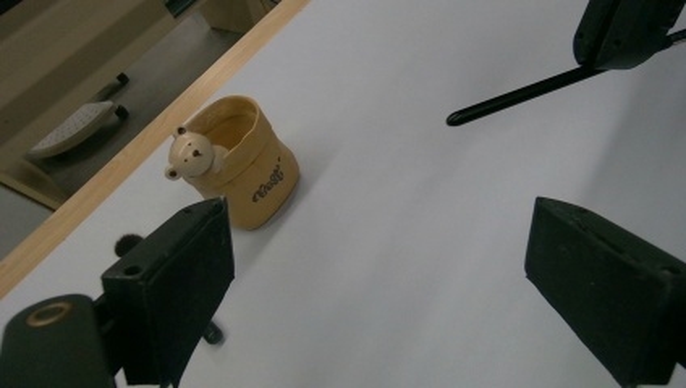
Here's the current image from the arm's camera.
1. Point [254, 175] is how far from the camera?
Its depth is about 26.0 cm.
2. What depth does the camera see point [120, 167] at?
It's roughly 44.3 cm from the lens.
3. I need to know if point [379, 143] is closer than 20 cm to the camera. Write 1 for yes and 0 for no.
0
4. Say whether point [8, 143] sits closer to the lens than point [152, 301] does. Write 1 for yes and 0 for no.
0
